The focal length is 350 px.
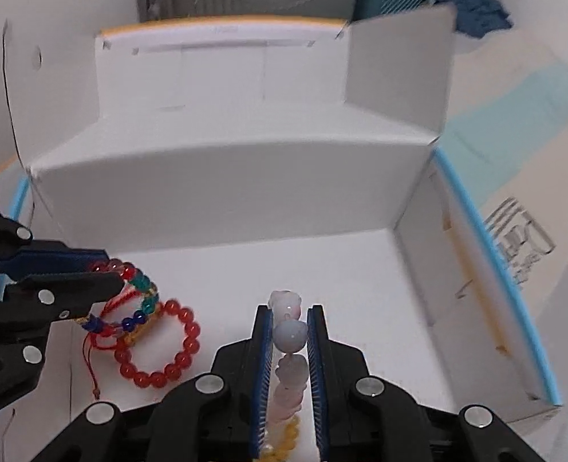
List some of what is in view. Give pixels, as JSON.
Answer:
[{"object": "multicoloured bead bracelet", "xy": [138, 302]}]

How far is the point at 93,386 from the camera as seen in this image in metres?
0.24

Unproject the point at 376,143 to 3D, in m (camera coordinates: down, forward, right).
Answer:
(-0.069, 0.263, 0.072)

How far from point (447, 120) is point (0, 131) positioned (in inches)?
36.26

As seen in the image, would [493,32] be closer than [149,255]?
No

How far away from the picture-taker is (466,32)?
0.73 meters

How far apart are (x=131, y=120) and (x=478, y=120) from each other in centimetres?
54.2

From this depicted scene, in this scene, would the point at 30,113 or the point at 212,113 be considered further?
the point at 212,113

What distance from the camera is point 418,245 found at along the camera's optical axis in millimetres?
310

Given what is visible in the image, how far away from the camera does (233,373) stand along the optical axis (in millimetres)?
83

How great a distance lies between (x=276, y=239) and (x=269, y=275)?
40mm

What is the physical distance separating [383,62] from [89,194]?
0.32m

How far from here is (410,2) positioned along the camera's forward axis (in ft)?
2.40

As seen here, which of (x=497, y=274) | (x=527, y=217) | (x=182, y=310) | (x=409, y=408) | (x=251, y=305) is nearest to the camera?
(x=409, y=408)

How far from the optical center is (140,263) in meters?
0.31

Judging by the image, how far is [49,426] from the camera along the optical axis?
0.607 ft

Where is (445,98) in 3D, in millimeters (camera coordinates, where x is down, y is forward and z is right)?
(-108, 252, 131)

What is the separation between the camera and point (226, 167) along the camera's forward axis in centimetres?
25.6
